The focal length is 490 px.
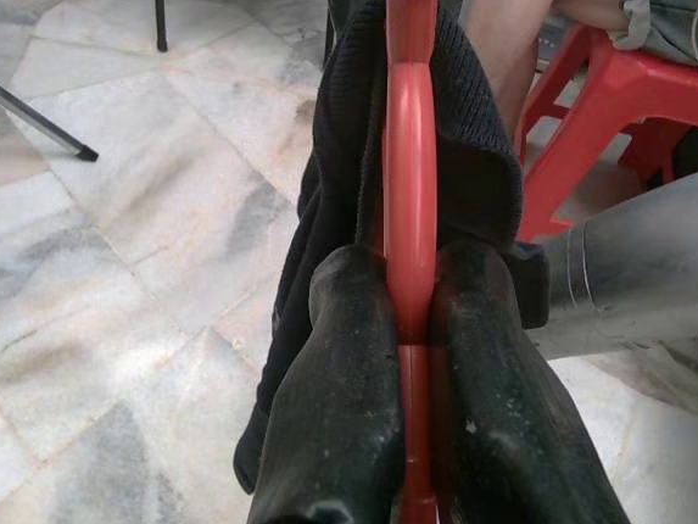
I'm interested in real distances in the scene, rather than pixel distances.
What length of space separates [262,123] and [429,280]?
109.1 cm

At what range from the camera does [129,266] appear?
0.91 m

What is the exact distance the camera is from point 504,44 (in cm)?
73.1

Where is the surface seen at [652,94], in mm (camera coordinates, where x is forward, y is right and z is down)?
(667, 424, -234)

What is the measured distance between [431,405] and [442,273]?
0.02 meters

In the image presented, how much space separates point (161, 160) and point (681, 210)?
979mm

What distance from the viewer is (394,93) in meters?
0.08

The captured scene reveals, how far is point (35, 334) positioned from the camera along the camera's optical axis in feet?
2.74

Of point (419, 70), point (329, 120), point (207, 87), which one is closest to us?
point (419, 70)

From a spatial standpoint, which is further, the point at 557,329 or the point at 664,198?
the point at 557,329

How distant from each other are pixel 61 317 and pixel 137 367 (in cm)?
16.6

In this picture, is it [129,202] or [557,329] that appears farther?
[129,202]

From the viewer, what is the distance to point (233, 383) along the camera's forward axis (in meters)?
0.82

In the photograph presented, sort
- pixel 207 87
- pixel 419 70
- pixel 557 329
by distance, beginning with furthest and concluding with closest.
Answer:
pixel 207 87 > pixel 557 329 > pixel 419 70

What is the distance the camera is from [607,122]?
2.357ft

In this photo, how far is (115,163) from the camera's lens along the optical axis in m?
1.02

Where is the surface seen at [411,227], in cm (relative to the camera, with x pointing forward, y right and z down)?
(7.9, 1.0, -0.6)

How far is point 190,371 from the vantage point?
2.690 feet

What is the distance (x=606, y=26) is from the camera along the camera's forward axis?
671mm

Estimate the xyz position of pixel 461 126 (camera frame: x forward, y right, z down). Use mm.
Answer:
(95, 22, -27)

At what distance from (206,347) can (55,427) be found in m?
0.24

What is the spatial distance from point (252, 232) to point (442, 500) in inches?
36.44

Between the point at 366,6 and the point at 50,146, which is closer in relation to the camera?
the point at 366,6
